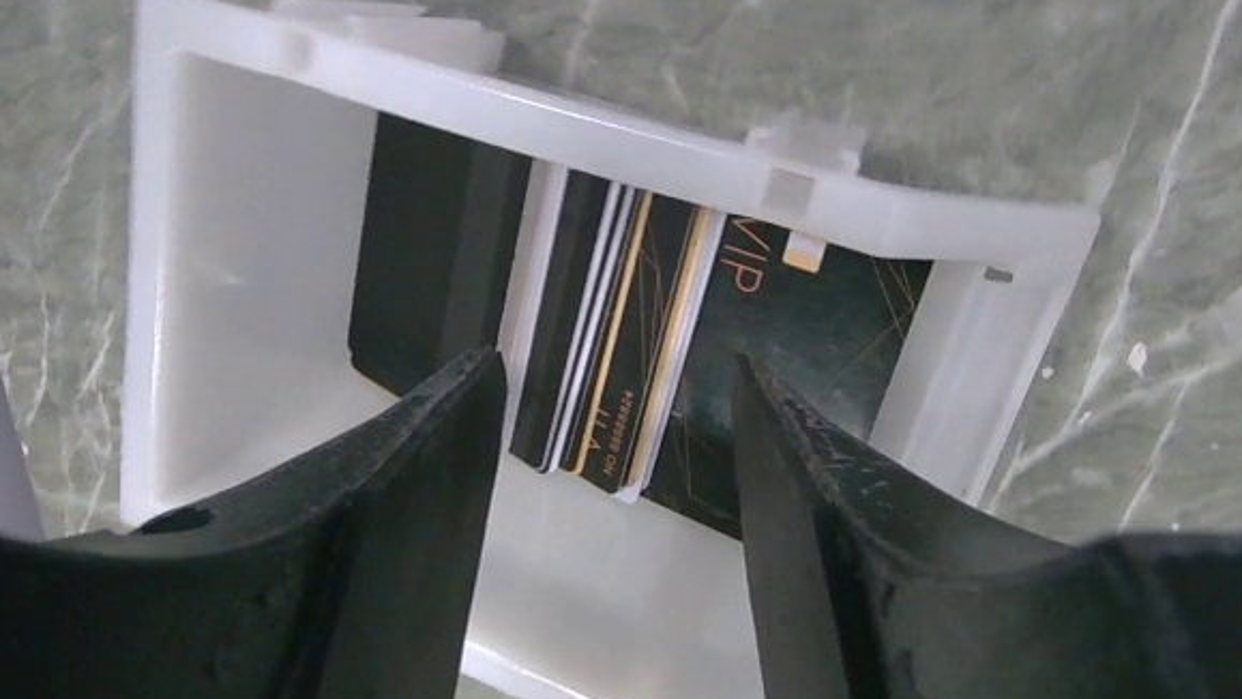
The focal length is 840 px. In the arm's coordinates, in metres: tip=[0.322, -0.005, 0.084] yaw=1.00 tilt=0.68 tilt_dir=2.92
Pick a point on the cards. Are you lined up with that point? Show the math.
Cards: pixel (629, 341)
Going straight down, the gripper lands at: (722, 297)
Gap right in the image ~ -0.023 m
Gap up in the image ~ -0.012 m
Image right, in the arm's axes = (cos(yaw), sin(yaw)) = (cos(1.00), sin(1.00)) = (0.540, 0.841)
Image up, in the arm's axes = (-sin(yaw), cos(yaw)) = (-0.841, 0.540)
Move = gap right * image right + gap up * image up = -0.023 * (0.540, 0.841) + (-0.012) * (-0.841, 0.540) = (-0.002, -0.026) m
Goal = tip + move = (0.322, -0.005) + (-0.002, -0.026) = (0.320, -0.031) m
Length of the move = sqrt((-0.002)**2 + (-0.026)**2) = 0.026 m
Lined up (within 0.02 m)? 0.026 >= 0.02, so no
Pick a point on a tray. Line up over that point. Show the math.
Tray: pixel (224, 245)
Going straight down, the gripper lands at: (722, 297)
Gap right in the image ~ -0.098 m
Gap up in the image ~ 0.016 m
Image right, in the arm's axes = (cos(yaw), sin(yaw)) = (cos(1.00), sin(1.00)) = (0.540, 0.841)
Image up, in the arm's axes = (-sin(yaw), cos(yaw)) = (-0.841, 0.540)
Move = gap right * image right + gap up * image up = -0.098 * (0.540, 0.841) + 0.016 * (-0.841, 0.540) = (-0.066, -0.074) m
Goal = tip + move = (0.322, -0.005) + (-0.066, -0.074) = (0.256, -0.079) m
Length of the move = sqrt((-0.066)**2 + (-0.074)**2) = 0.099 m
Already lined up (within 0.02 m)? 0.099 >= 0.02, so no
